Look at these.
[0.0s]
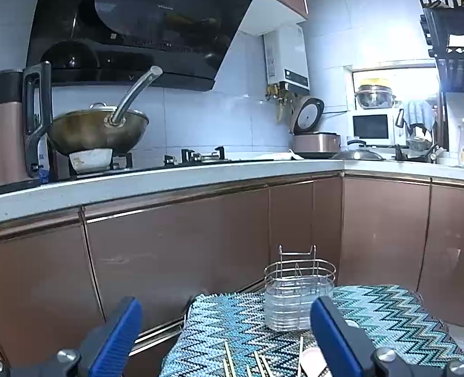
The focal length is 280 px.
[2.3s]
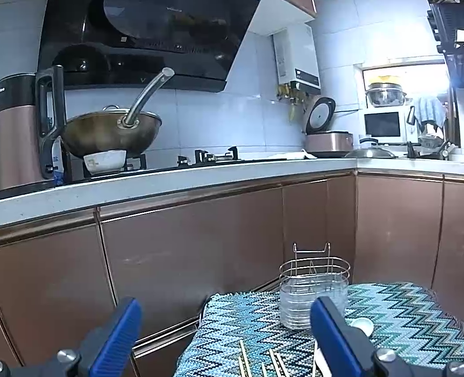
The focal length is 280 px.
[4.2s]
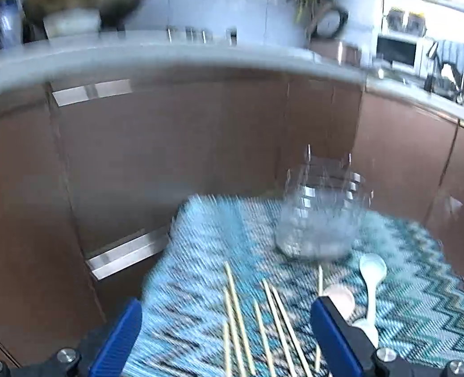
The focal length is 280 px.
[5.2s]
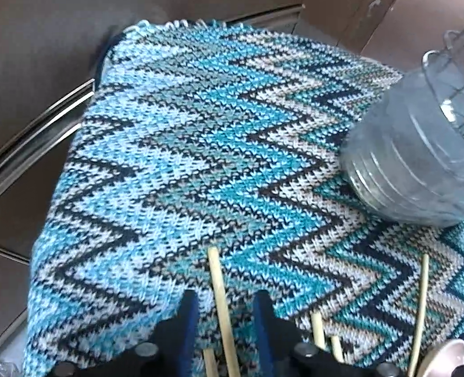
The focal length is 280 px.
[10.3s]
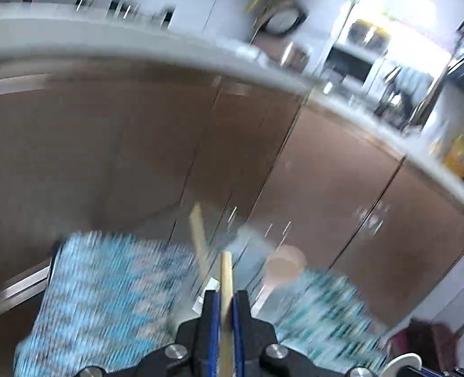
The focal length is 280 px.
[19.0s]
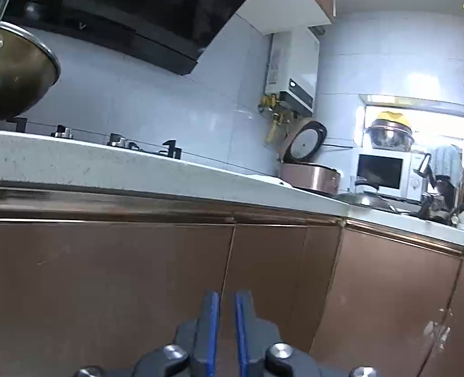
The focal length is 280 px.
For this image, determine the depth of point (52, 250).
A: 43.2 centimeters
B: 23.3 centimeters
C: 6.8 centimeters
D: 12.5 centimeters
B
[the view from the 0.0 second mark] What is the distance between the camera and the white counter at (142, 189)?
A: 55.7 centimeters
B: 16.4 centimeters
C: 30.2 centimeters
A
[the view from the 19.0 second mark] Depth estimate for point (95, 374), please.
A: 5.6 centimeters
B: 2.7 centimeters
A
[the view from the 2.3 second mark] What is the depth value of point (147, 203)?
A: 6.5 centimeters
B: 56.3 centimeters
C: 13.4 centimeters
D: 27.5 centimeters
B
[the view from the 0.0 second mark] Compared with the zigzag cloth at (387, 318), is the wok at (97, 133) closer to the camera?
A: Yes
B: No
B
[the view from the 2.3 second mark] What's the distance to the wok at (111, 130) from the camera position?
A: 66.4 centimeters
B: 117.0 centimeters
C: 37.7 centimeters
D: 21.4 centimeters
A
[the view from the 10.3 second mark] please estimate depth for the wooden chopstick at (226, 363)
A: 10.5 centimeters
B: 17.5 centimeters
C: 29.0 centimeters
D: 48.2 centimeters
A
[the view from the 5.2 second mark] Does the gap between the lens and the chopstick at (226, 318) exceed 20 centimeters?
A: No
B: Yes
A
